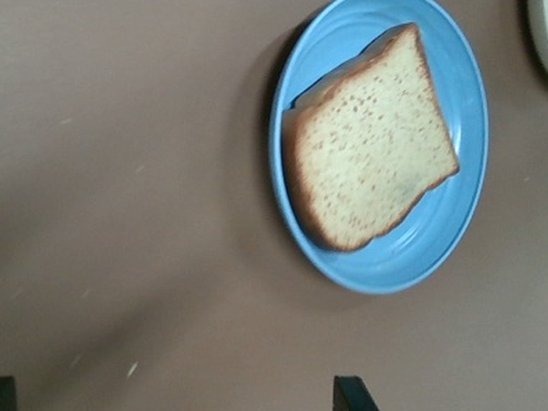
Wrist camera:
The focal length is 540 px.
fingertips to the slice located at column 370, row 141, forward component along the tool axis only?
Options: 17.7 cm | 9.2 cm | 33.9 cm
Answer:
17.7 cm
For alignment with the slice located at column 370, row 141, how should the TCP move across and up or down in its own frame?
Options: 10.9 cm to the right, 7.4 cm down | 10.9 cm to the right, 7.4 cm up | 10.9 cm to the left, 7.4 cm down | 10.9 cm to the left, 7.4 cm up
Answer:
10.9 cm to the right, 7.4 cm up
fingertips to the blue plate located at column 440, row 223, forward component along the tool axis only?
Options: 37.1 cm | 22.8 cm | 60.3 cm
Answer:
22.8 cm
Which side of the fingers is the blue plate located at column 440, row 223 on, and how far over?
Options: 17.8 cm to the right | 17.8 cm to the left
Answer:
17.8 cm to the right
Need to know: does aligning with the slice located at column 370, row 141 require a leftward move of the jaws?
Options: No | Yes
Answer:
No
